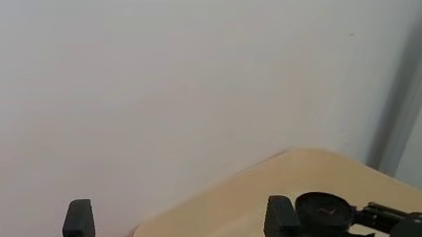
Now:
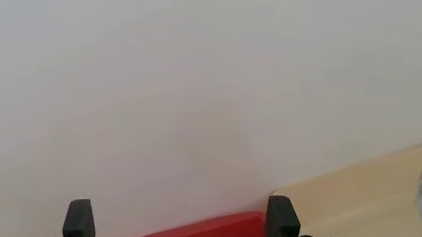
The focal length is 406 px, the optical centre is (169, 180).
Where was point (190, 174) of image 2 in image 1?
[34, 227]
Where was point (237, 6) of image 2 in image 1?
[59, 38]
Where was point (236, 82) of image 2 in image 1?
[73, 121]
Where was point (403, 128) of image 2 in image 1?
[260, 141]
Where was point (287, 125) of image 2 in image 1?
[141, 157]
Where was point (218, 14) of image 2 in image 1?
[37, 48]
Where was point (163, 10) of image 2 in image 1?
out of view
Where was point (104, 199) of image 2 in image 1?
out of view
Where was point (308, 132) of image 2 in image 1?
[166, 160]
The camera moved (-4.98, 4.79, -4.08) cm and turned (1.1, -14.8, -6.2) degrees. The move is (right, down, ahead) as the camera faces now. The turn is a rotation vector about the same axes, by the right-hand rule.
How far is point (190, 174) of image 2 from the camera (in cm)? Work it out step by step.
Same point in image 1: (34, 227)
Lens distortion: small
With the camera's turn undone = (34, 227) rotated by (-1.1, 14.8, 6.2) degrees = (139, 224)
Parallax in x = 139 - 190 = -51 px
Pixels from centre = 139 - 169 = -30 px
Depth = (focal length · move right - pixels from centre · move ahead) / parallax = (406 · (-4.98) - (-30) · (-4.08)) / (-51) = (-2021.88 - 122.4) / (-51) = -2144.28 / (-51) = 42.0 cm
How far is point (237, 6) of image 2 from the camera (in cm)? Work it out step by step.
Same point in image 1: (59, 38)
Lens distortion: small
With the camera's turn undone = (59, 38) rotated by (-1.1, 14.8, 6.2) degrees = (181, 46)
Parallax in x = 181 - 237 = -56 px
Pixels from centre = 181 - 169 = 12 px
Depth = (focal length · move right - pixels from centre · move ahead) / parallax = (406 · (-4.98) - 12 · (-4.08)) / (-56) = (-2021.88 - (-48.96)) / (-56) = -1972.92 / (-56) = 35.2 cm
